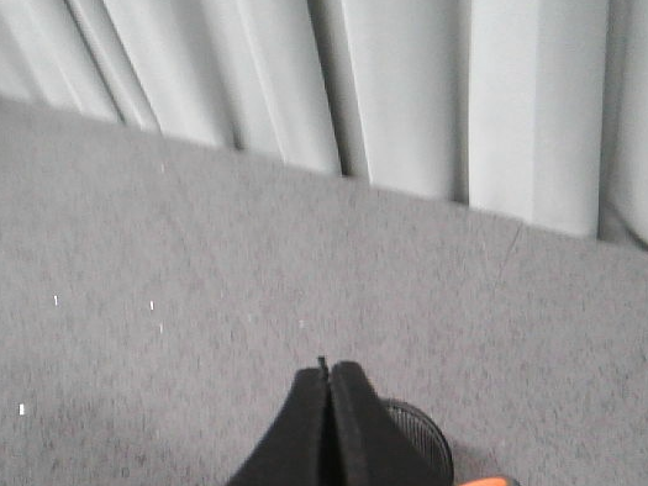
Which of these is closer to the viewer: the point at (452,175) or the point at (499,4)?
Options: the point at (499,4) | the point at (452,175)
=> the point at (499,4)
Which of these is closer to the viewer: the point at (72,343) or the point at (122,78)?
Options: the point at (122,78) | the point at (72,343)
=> the point at (72,343)
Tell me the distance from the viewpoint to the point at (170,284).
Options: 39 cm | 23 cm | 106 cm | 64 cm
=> 64 cm
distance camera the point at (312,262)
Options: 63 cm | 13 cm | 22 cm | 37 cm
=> 63 cm
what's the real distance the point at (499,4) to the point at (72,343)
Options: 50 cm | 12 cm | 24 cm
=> 50 cm
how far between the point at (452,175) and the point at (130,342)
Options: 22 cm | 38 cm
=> 38 cm
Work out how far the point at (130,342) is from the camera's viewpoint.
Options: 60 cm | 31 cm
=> 60 cm
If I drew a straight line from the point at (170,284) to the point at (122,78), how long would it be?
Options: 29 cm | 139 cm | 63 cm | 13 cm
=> 29 cm
